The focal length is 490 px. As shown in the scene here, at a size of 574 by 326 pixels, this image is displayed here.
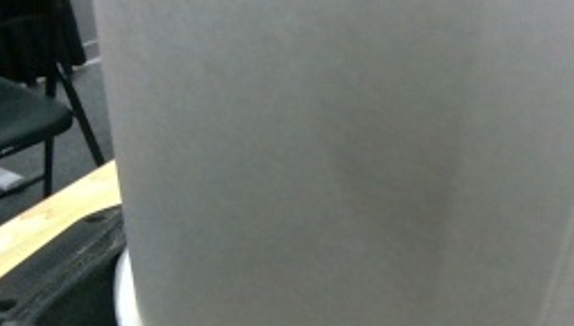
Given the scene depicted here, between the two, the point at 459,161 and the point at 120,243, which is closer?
the point at 459,161

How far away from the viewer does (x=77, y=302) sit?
0.072 m

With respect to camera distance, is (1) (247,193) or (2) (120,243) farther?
(2) (120,243)

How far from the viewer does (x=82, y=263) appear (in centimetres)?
7.4

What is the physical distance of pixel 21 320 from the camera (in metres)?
0.064

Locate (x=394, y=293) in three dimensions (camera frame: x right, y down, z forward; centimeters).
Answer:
(0.9, 1.1, 4.0)

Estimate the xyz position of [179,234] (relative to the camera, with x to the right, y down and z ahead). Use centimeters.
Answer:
(-1.0, 0.7, 4.8)

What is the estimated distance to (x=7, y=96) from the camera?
4.078 ft

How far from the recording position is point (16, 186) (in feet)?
5.326

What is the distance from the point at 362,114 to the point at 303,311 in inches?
0.74

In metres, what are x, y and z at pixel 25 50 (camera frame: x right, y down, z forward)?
(-0.710, -0.303, 1.463)

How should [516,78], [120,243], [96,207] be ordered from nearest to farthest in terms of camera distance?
[516,78], [120,243], [96,207]

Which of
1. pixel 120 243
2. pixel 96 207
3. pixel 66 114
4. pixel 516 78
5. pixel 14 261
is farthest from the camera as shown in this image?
pixel 66 114

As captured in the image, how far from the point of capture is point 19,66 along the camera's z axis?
1.484 metres

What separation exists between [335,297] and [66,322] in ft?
0.150

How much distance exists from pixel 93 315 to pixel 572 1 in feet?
0.238

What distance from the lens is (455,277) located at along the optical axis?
0.039 metres

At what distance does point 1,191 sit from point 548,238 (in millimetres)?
1807

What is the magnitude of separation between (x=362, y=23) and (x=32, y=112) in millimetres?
1270

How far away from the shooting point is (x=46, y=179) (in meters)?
1.554

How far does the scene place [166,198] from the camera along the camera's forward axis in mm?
48

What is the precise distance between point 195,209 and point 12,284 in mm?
40

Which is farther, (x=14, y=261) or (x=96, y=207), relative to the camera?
(x=96, y=207)
